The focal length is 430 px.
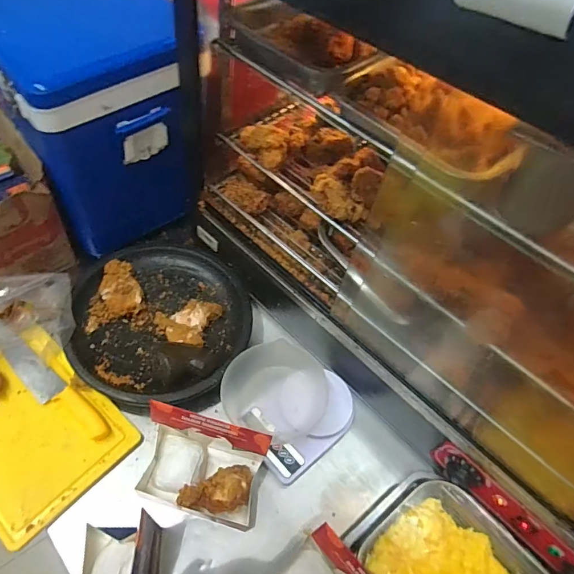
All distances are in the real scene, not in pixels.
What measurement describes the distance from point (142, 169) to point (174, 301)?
0.835 feet

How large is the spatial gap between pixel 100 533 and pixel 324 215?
0.569m

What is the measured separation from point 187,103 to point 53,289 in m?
0.384

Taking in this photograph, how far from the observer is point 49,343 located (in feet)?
2.303

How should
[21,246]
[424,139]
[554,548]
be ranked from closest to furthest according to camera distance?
[424,139] < [554,548] < [21,246]

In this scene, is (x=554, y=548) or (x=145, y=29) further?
(x=145, y=29)

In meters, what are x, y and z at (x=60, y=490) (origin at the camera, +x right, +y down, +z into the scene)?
(-0.350, 0.314, 0.586)

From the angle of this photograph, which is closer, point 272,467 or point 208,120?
point 272,467

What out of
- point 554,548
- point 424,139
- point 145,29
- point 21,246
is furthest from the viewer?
point 145,29

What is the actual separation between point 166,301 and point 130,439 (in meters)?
0.278

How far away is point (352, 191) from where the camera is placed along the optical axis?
0.673 m

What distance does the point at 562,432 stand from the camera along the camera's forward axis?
2.055 feet

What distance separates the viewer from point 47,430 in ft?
2.077

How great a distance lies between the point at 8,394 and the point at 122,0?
0.796 meters

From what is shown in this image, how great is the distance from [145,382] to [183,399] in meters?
0.074

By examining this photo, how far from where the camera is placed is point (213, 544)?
76.1 cm

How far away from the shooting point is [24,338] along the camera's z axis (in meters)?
0.695

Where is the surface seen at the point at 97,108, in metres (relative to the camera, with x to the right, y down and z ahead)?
(-0.308, -0.283, 0.667)

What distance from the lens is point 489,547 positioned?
2.102 ft

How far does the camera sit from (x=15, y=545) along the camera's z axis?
52.2 centimetres

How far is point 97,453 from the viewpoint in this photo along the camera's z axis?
630 mm

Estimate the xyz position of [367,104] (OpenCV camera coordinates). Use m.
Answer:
(0.084, -0.203, 0.527)

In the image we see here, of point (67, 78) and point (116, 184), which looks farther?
point (116, 184)
